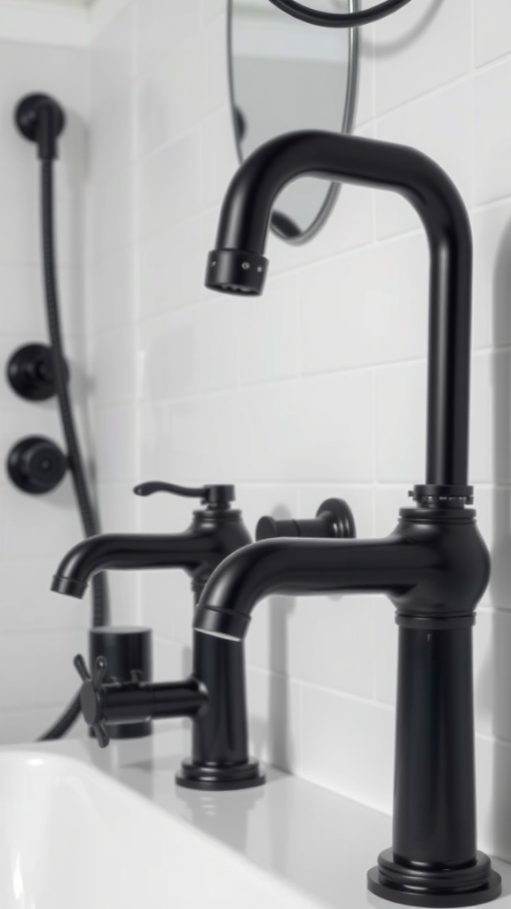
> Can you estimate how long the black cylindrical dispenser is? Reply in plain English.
In real life, the black cylindrical dispenser is about 0.1 metres long.
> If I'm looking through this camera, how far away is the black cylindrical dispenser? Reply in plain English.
The image puts the black cylindrical dispenser at a depth of 1.6 metres.
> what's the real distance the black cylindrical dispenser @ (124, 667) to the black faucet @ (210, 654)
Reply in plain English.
The vector from the black cylindrical dispenser @ (124, 667) to the black faucet @ (210, 654) has a length of 0.2 metres.
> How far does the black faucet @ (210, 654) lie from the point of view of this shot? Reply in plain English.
From the viewpoint of this photo, the black faucet @ (210, 654) is 1.5 metres away.
